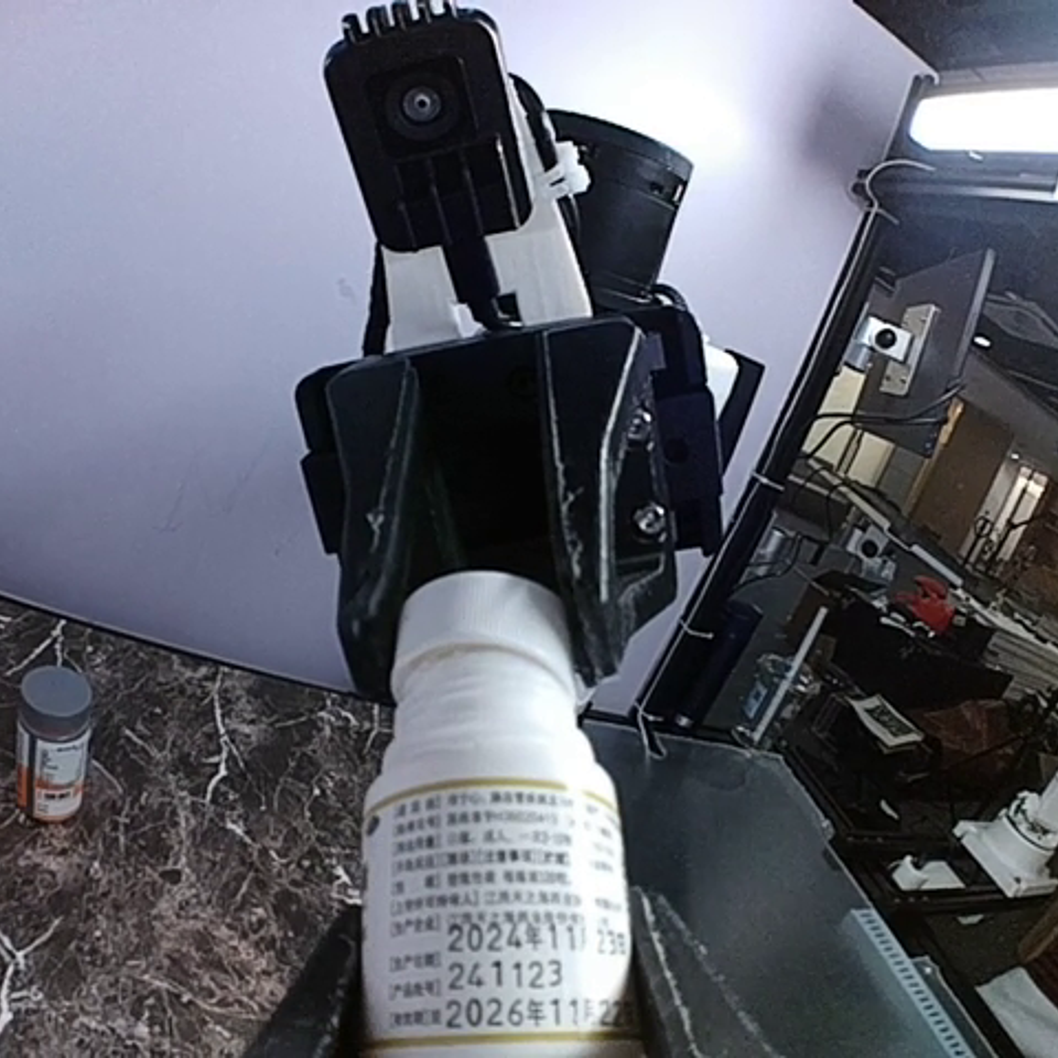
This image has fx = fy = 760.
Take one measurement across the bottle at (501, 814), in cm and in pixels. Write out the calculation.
True size ≈ 3.1 cm
Edges: (364, 814), (618, 814)
Size in pixels = 618 - 364 = 254 px
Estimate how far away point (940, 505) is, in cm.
407.4
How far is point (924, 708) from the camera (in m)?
3.246
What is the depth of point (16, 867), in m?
0.412
